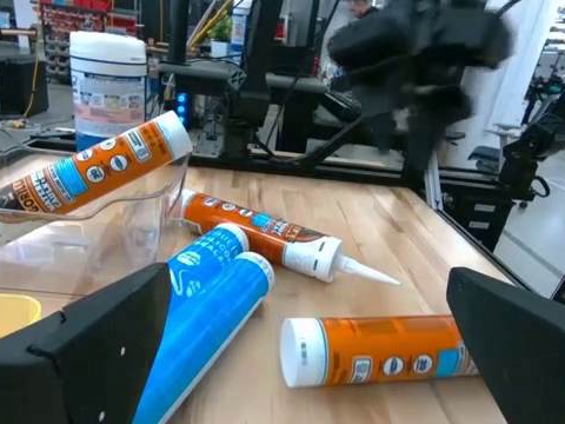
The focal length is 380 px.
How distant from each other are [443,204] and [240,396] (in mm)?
637

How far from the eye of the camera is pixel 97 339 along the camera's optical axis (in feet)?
0.228

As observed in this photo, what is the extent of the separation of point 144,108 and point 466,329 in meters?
0.588

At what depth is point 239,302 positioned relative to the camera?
306mm

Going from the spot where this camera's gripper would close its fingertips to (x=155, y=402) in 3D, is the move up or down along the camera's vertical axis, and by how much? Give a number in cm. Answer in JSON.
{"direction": "down", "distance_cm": 9.0}

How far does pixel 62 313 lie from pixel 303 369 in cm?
21.1

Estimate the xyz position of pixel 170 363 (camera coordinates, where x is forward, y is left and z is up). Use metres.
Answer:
(0.237, 0.071, -0.095)

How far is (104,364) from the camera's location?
0.236 ft

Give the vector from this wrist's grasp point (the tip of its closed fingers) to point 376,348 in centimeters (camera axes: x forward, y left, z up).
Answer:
(16.0, -5.7, -7.6)

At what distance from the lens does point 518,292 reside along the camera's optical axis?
8.8cm

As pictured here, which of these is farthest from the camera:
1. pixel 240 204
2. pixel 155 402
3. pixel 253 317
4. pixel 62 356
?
pixel 240 204

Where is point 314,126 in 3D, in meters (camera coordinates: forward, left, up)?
(1.050, -0.088, 0.234)

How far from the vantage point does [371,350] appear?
0.878ft

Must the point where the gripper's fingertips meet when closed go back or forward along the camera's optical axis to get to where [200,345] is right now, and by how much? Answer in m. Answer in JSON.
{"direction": "forward", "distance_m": 0.149}

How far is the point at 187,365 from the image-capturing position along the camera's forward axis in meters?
0.244

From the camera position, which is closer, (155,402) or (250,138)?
(155,402)

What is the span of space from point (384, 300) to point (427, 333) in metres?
0.116

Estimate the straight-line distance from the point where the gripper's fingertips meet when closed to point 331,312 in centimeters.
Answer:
27.5

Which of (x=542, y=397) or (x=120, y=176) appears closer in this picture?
(x=542, y=397)

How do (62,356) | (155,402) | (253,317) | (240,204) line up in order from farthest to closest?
(240,204) > (253,317) > (155,402) > (62,356)

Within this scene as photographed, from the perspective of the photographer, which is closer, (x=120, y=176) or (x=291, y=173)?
(x=120, y=176)

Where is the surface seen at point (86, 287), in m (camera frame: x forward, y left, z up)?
(0.349, 0.182, -0.070)

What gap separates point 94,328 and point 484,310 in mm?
86

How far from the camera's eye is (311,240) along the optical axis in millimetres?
407

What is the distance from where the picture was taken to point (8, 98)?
11.579 feet

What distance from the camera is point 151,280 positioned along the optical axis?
0.092m

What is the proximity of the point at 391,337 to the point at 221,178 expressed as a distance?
0.461m
